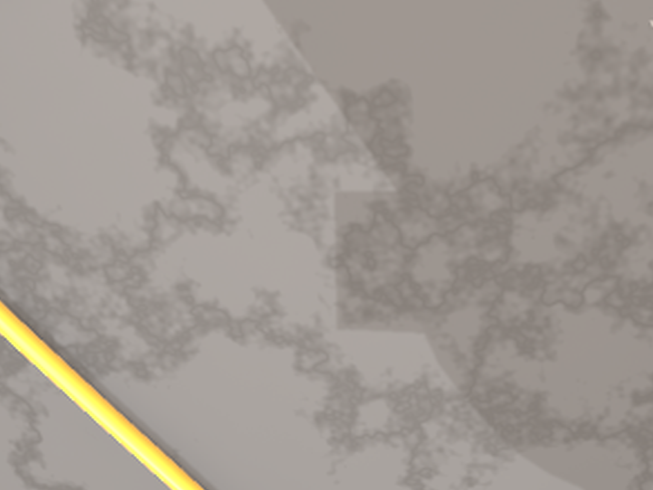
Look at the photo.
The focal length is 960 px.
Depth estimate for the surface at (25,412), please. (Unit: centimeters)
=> The z-distance from the camera to the surface at (25,412) is 30.6 centimeters.
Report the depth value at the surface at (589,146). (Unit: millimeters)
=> From where the picture was taken, the surface at (589,146) is about 242 millimeters away.
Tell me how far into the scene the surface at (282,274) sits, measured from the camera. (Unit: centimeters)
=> The surface at (282,274) sits 27.0 centimeters from the camera.
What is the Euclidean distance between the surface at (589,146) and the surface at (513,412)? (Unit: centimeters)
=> Straight-line distance, the surface at (589,146) to the surface at (513,412): 8.4 centimeters.
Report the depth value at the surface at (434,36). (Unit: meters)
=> The distance between the lens and the surface at (434,36) is 0.235 meters.
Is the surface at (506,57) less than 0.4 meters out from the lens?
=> yes
